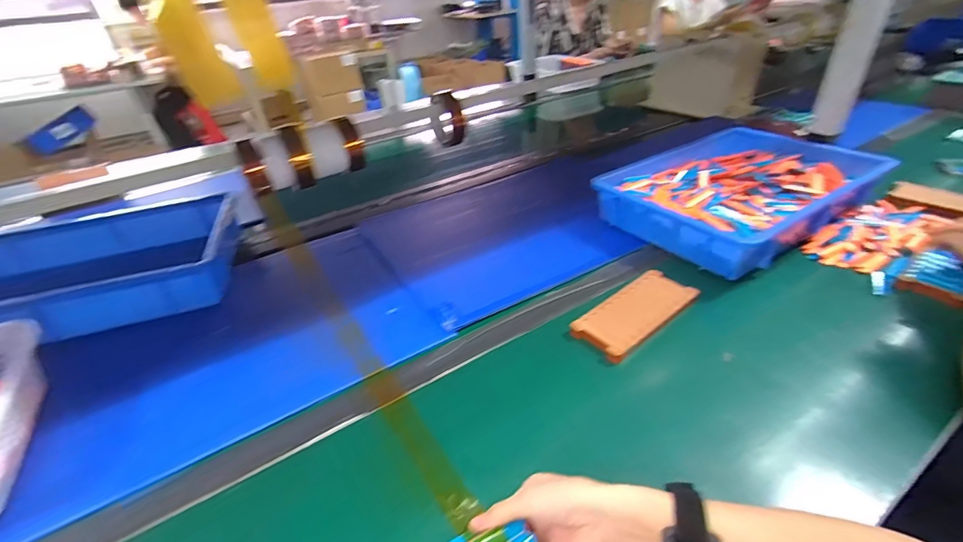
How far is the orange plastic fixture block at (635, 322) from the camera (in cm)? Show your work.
Edge pixels: (569, 331), (699, 291)
True size: about 17.9 cm
Size in pixels = sqrt((699 - 569)^2 + (331 - 291)^2) = 136 px
Focal length: about 430 px
Distance from the camera = focal length * true size / size in pixels = 430 * 17.9 / 136 = 56.6 cm
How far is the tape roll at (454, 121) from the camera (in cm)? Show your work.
Edge pixels: (438, 92), (456, 145)
True size: about 10.8 cm
Size in pixels = sqrt((456 - 438)^2 + (145 - 92)^2) = 56 px
Distance from the camera = focal length * true size / size in pixels = 430 * 10.8 / 56 = 82.9 cm
